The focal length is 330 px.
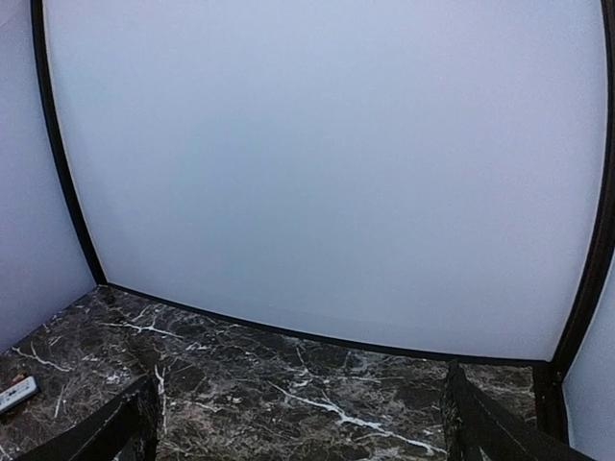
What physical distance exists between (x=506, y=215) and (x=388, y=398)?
0.312 metres

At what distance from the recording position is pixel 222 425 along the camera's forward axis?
42.0 cm

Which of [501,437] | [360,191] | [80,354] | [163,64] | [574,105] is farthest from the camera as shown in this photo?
[80,354]

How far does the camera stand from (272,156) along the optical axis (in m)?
0.508

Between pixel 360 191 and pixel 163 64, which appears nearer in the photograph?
pixel 360 191

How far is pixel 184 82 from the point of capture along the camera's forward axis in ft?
1.696

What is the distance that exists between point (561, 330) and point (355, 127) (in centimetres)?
47.0

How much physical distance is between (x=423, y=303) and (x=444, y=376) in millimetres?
125

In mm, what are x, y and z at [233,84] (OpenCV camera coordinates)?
(-103, -233, 483)

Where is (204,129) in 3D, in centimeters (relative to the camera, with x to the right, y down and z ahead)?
(-16.4, -17.8, 54.0)

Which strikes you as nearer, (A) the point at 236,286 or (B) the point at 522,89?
(B) the point at 522,89

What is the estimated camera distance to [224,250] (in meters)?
0.631

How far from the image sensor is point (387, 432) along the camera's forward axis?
37.7 centimetres

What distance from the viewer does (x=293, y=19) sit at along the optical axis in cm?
40.2

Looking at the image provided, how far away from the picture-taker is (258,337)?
608 millimetres

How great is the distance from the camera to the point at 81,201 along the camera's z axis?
0.829 meters

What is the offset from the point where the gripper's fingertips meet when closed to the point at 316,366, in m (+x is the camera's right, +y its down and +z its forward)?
(0.030, 0.173, 0.424)

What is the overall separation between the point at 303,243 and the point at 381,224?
5.47 inches

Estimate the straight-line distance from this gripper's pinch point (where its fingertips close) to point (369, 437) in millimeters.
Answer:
374

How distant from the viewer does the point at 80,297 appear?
2.849ft

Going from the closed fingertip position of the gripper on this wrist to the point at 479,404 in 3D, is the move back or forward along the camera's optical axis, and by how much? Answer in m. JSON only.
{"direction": "back", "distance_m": 0.023}

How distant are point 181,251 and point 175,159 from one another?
8.11 inches

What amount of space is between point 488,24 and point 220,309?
2.366ft

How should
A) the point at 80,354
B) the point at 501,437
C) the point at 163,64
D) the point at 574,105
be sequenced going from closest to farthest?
1. the point at 501,437
2. the point at 574,105
3. the point at 163,64
4. the point at 80,354

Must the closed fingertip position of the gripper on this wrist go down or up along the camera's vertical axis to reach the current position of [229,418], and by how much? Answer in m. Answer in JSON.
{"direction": "down", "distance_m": 0.229}

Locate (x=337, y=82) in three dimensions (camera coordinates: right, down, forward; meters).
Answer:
(0.054, -0.205, 0.419)

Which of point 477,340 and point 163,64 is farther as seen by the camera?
point 163,64
